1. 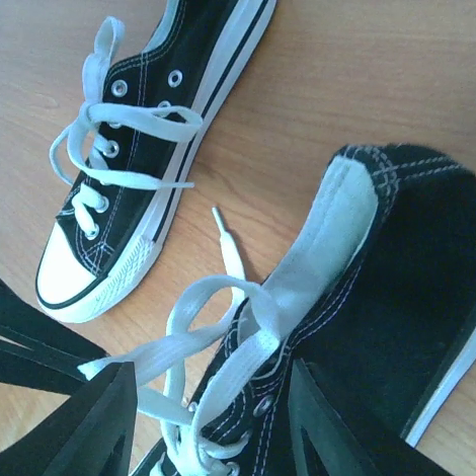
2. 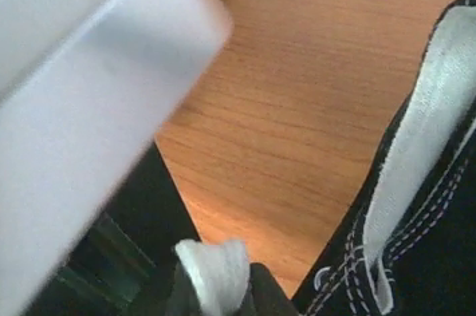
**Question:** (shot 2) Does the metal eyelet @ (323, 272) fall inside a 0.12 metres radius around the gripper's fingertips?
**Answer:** yes

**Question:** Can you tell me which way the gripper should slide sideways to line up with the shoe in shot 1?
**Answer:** left

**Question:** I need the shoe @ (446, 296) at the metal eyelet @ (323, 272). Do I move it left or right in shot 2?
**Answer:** left

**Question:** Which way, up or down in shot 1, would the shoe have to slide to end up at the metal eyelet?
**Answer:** up

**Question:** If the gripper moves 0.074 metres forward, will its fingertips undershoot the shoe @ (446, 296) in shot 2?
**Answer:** no

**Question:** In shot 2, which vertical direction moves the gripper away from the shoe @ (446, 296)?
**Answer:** up

